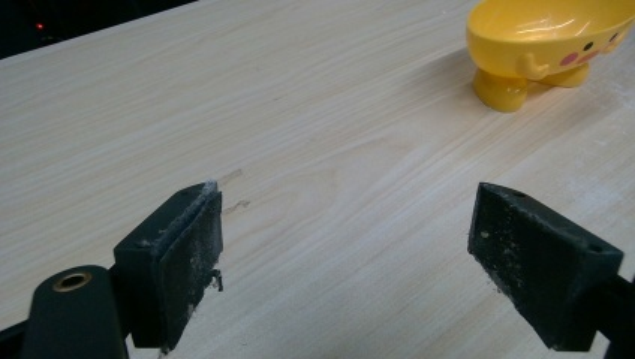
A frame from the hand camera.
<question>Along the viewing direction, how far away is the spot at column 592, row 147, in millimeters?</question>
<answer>215</answer>
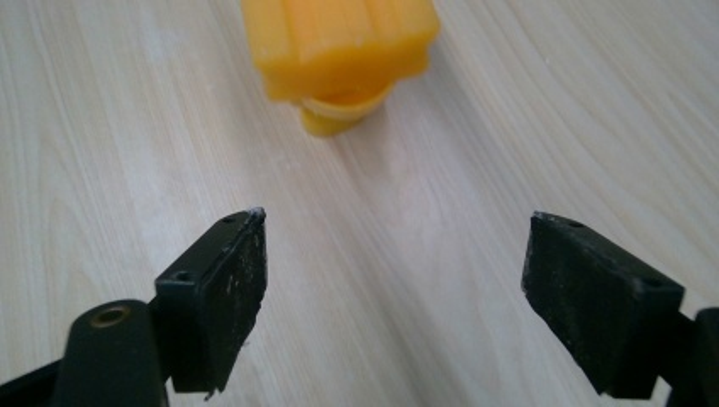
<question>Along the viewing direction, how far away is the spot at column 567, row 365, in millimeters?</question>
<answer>182</answer>
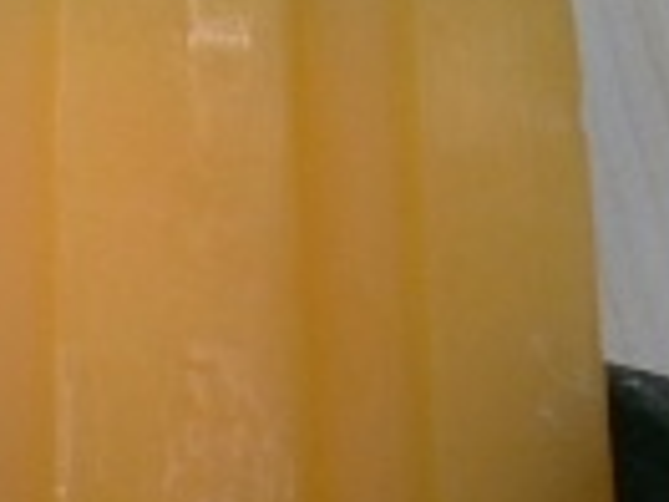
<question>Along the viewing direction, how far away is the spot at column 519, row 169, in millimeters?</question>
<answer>91</answer>
